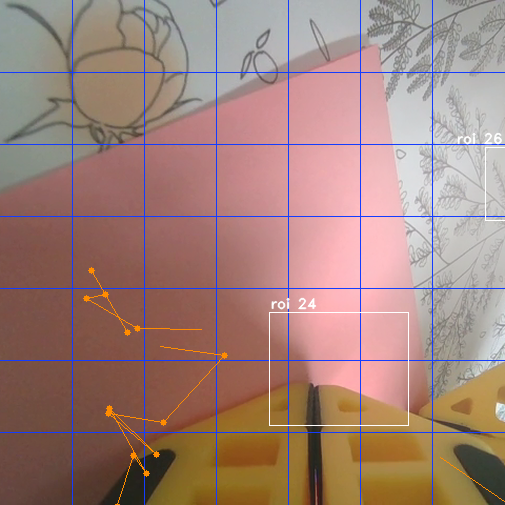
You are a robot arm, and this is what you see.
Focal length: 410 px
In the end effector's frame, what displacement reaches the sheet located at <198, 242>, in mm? 19 mm to the left, 44 mm up and 8 mm back
